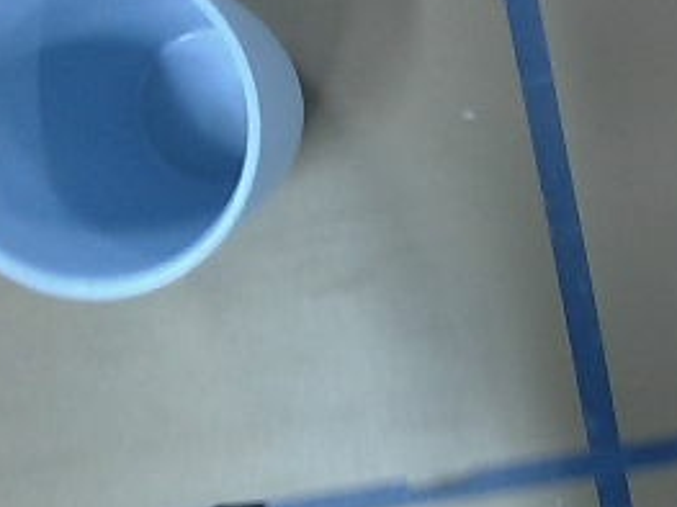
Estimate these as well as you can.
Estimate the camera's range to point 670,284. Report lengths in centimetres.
35.4 centimetres

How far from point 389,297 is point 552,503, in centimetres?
8.2 centimetres

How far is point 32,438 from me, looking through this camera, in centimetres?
39.9 centimetres

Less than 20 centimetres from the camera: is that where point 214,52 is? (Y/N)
N

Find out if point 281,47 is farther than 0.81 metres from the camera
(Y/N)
N

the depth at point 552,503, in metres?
0.372 metres

